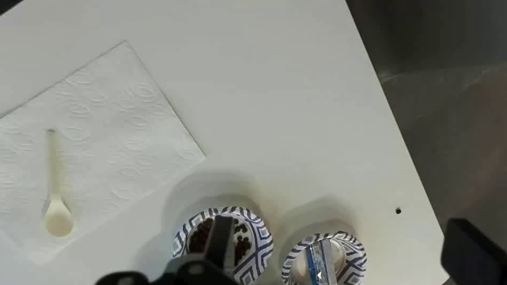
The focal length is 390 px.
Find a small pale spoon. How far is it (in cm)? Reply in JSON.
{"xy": [58, 219], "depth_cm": 53.8}
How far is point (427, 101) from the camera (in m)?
1.384
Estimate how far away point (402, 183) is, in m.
0.659
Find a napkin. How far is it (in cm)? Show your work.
Position in the image: (126, 148)
Endpoints: (30, 100), (108, 219)
Size in the image = sqrt((108 - 30)^2 + (219 - 100)^2) = 142 px
Physical size: about 18.3 cm
Distance = focal length * physical size / size in the image = 390 * 18.3 / 142 = 50.3 cm
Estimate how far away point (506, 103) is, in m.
1.459
